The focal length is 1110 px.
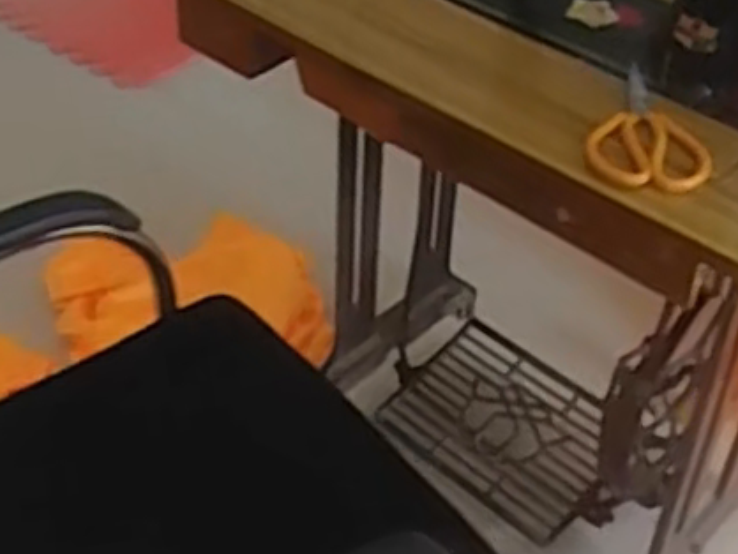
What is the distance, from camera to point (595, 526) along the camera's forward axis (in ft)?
4.76

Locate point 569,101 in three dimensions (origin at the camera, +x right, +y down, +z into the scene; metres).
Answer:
(0.189, -0.166, 1.032)

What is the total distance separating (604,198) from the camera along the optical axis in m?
0.93

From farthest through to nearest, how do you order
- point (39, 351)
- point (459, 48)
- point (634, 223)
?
point (39, 351), point (459, 48), point (634, 223)

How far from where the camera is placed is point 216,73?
2256mm

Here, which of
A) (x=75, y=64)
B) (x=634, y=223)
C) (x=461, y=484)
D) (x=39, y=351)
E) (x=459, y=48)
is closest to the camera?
(x=634, y=223)

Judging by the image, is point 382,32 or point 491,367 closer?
point 382,32

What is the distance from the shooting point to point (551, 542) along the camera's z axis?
1.48 meters

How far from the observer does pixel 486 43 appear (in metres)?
1.12

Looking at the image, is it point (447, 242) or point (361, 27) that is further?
point (447, 242)

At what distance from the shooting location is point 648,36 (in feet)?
3.64

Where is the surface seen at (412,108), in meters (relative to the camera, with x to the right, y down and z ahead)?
(0.042, -0.164, 1.059)

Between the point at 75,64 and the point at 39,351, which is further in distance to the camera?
the point at 75,64

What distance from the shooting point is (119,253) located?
1645 mm

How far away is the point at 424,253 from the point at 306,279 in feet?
0.69

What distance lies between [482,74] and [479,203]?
0.50 metres

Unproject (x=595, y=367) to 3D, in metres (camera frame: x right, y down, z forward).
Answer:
(0.361, 0.141, 1.785)

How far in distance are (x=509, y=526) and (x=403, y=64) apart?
0.69 meters

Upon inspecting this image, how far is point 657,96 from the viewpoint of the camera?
3.367ft

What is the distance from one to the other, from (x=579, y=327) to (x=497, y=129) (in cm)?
75.7

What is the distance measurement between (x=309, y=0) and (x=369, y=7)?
0.214 ft

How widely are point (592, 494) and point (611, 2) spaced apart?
66.2cm

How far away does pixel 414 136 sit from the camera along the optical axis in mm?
1117
